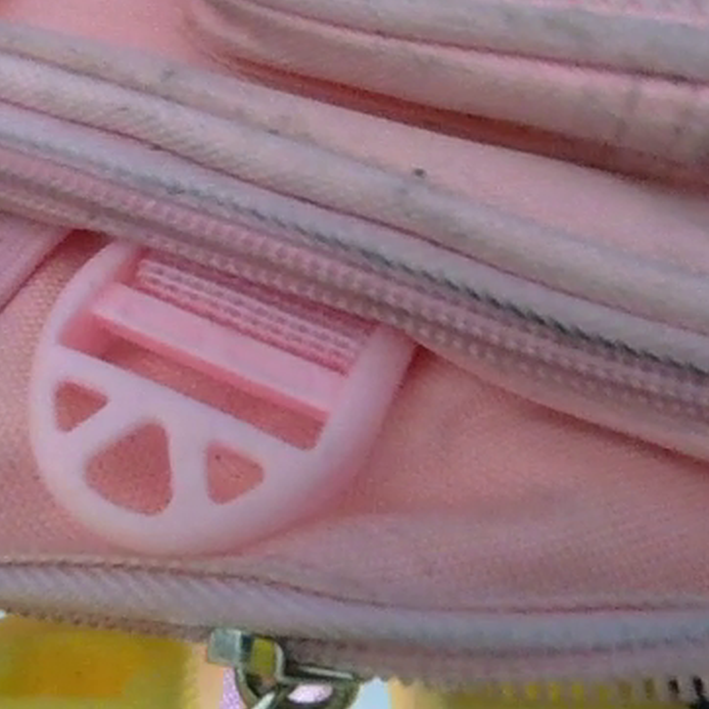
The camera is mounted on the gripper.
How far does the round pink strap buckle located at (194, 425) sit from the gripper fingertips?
0.031 m
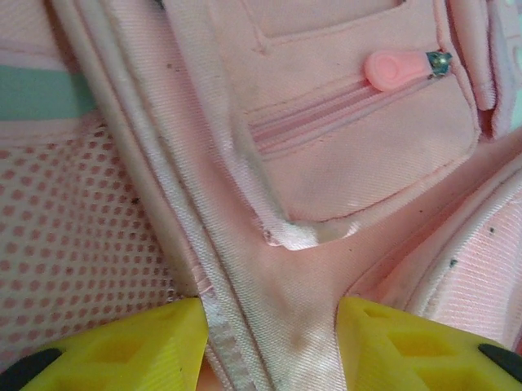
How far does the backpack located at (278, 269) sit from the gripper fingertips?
0.013 m
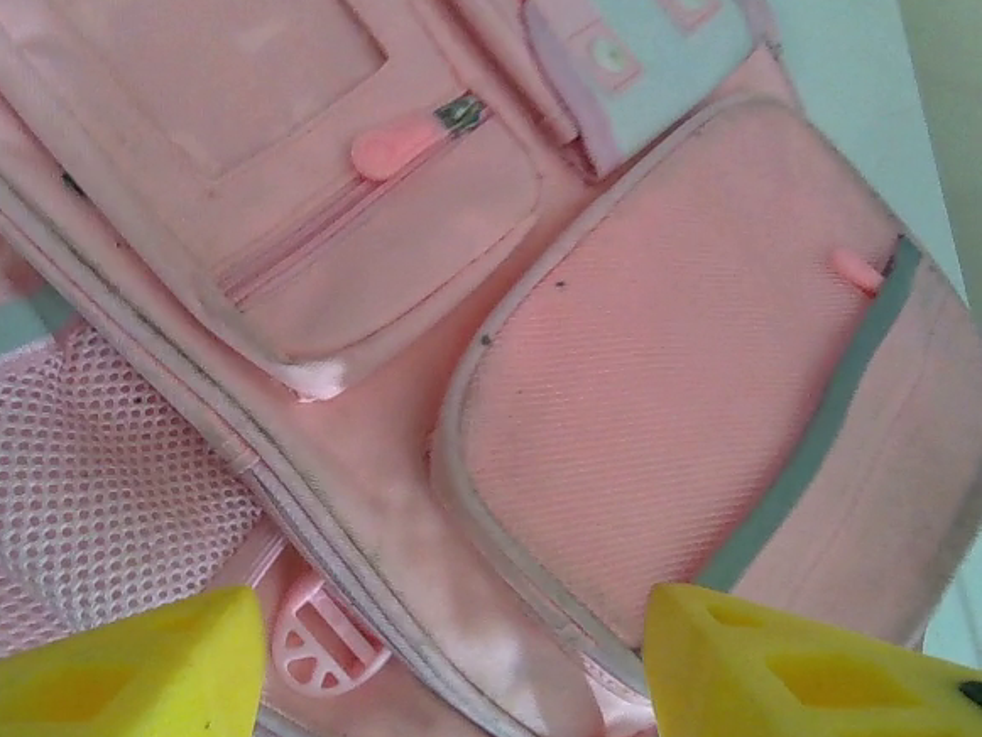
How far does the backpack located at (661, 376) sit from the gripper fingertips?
0.129 m
